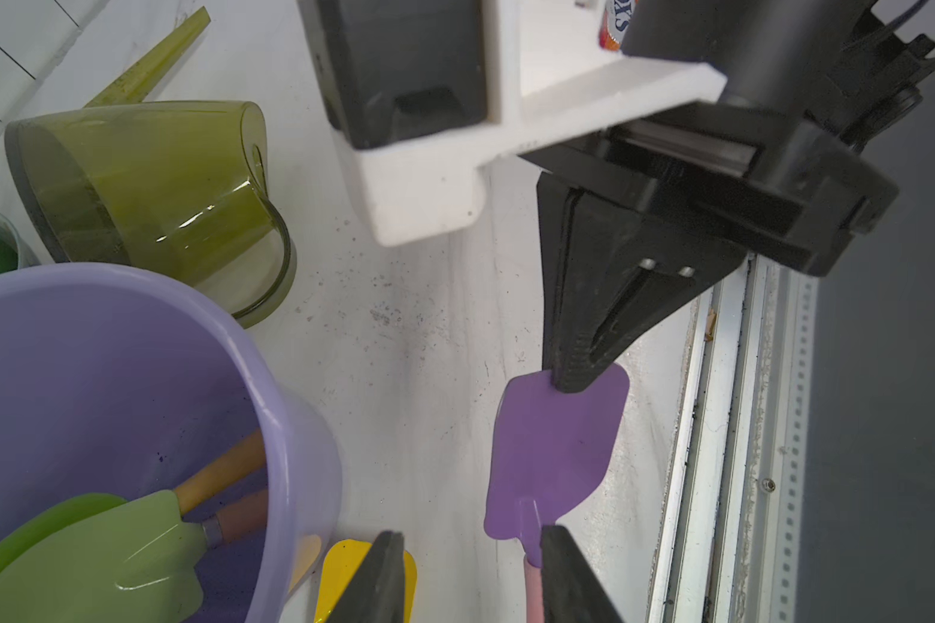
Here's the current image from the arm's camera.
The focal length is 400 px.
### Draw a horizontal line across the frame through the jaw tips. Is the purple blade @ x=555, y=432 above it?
Yes.

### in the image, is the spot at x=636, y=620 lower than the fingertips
Yes.

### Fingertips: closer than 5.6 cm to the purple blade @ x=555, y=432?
no

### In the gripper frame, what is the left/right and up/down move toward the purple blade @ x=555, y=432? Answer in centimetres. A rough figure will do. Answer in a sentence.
It's 5 cm right and 4 cm down in the gripper's frame.

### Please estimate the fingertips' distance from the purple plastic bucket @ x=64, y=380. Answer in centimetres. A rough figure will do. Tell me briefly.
About 26 cm from the purple plastic bucket.

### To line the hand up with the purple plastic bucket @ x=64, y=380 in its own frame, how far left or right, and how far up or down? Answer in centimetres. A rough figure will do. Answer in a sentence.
You'd move 23 cm left and 5 cm down.

